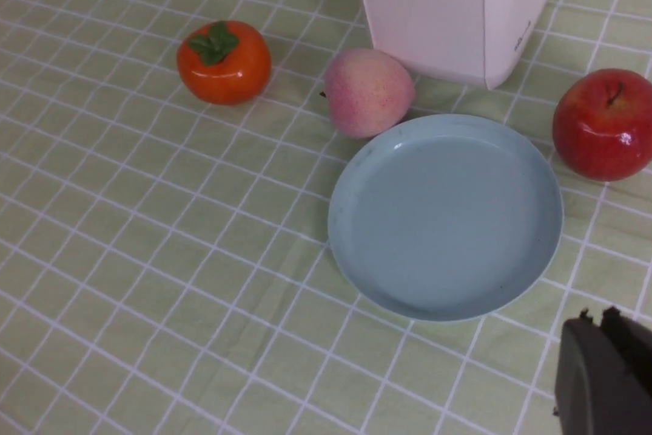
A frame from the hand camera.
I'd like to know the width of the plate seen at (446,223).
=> 7.4 inches
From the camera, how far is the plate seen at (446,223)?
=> 17.8 inches
